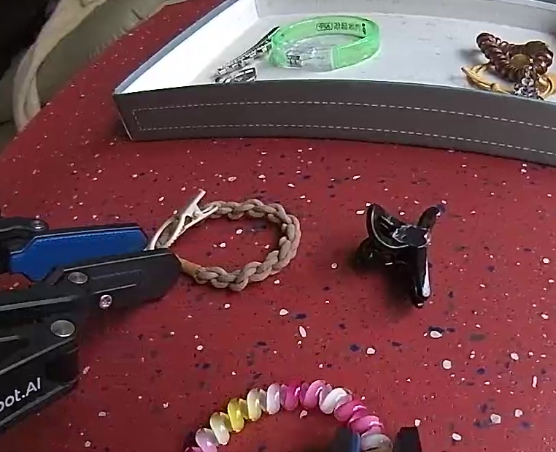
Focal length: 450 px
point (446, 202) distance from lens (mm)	181
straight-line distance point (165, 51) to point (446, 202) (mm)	217
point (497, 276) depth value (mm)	150
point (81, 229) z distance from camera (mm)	163
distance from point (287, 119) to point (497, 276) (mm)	129
